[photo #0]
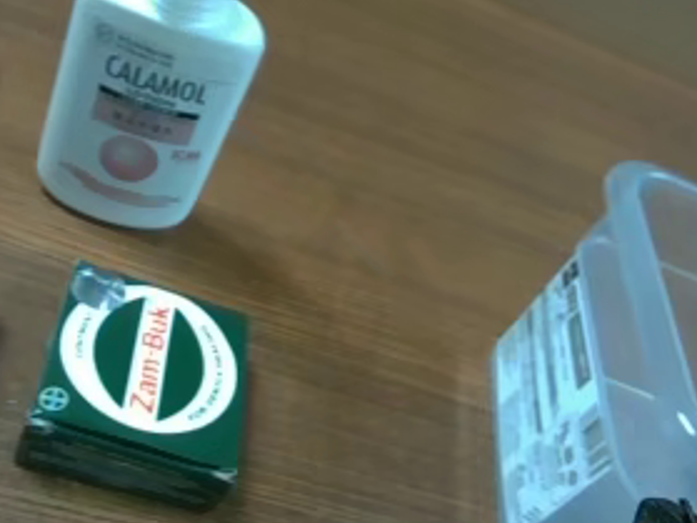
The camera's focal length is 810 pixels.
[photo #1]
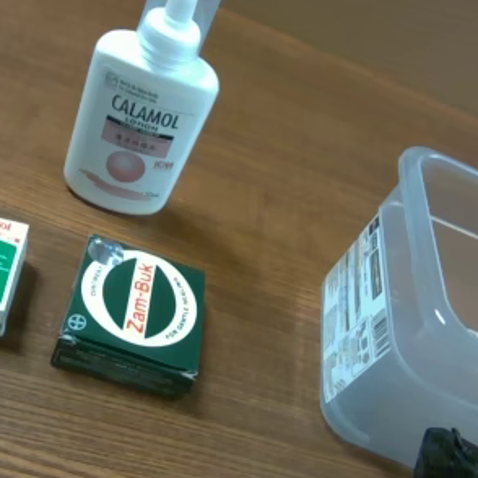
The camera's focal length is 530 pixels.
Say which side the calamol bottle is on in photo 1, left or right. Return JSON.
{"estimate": "left"}
